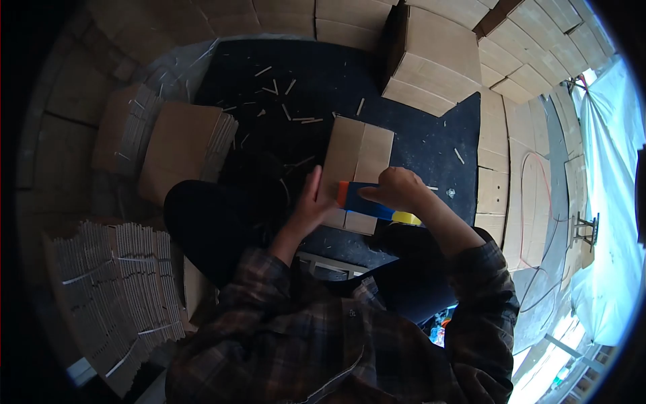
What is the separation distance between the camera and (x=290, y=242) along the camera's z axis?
37.5 centimetres

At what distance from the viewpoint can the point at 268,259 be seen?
339 millimetres

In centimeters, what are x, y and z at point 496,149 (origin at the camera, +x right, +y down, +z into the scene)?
(74.1, -21.1, 72.2)

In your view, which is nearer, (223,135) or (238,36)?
(223,135)

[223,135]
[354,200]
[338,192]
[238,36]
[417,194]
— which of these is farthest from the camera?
[238,36]

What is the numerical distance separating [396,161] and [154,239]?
32.71 inches

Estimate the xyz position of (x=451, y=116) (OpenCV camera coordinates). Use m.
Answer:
(0.471, -0.321, 0.704)

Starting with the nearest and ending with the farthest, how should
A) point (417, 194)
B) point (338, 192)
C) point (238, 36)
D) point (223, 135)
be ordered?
point (417, 194) → point (338, 192) → point (223, 135) → point (238, 36)

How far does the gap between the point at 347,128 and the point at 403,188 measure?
0.759 ft

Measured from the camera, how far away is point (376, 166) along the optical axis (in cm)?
45.8

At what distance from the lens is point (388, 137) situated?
0.460 metres

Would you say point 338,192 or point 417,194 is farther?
point 338,192

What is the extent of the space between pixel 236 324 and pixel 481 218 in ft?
3.022

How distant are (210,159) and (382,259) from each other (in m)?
0.684

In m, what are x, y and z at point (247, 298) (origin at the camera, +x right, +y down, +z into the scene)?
(-0.138, 0.162, 0.283)

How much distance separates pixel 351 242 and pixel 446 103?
23.19 inches

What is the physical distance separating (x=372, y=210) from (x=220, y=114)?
56.2 cm

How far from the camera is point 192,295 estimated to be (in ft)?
1.481

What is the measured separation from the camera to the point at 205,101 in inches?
26.57

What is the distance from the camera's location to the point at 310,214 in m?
0.394

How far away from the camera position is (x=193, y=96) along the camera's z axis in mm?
671

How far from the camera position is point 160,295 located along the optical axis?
40.0 cm

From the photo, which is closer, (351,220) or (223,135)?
(351,220)
